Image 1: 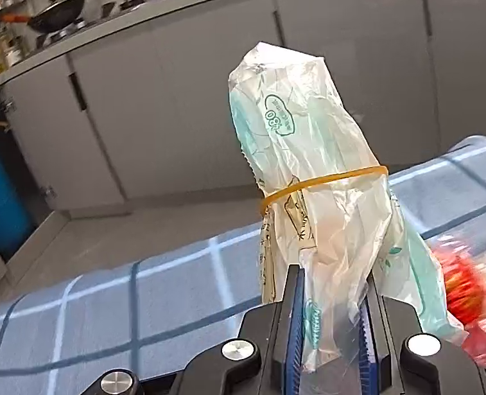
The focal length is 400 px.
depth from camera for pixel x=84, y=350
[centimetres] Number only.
38.5
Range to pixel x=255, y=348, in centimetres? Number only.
7.9
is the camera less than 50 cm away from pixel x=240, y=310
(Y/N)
Y
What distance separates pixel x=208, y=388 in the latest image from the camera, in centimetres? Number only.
6.8
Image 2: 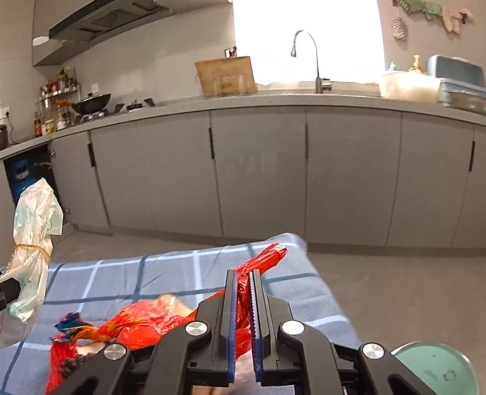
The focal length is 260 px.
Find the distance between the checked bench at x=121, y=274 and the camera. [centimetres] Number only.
43.2
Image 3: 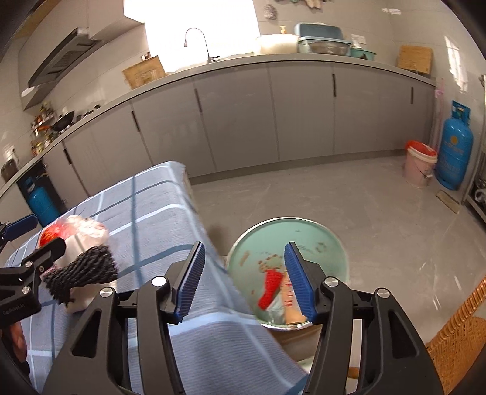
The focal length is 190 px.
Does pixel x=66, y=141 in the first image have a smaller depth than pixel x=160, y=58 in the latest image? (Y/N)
N
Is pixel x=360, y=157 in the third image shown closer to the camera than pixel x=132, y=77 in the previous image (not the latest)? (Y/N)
Y
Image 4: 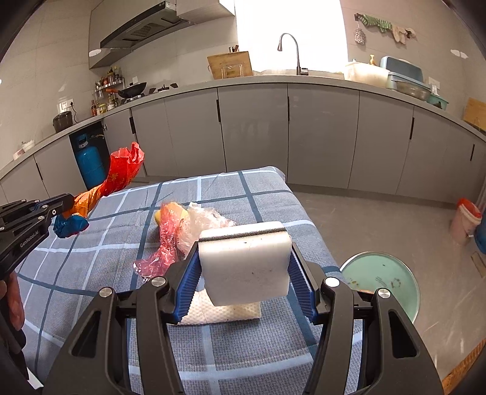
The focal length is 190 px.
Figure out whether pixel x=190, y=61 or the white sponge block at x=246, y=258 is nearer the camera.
white sponge block at x=246, y=258
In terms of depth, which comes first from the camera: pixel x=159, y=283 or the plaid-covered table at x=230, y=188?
pixel x=159, y=283
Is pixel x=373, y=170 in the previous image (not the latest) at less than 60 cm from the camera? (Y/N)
N
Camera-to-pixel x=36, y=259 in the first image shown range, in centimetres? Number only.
167.0
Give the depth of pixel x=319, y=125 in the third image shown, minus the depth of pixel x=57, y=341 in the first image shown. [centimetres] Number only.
66.7
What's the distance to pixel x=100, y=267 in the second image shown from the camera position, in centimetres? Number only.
45.6
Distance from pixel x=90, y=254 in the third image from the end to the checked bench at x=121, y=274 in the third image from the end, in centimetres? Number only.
128.3
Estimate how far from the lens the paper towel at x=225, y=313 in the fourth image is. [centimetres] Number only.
17.5
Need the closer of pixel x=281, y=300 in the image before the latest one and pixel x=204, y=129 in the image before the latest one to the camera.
pixel x=281, y=300 in the image before the latest one
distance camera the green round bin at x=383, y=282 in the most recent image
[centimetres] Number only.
34.4
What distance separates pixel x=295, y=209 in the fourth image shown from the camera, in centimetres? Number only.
34.2
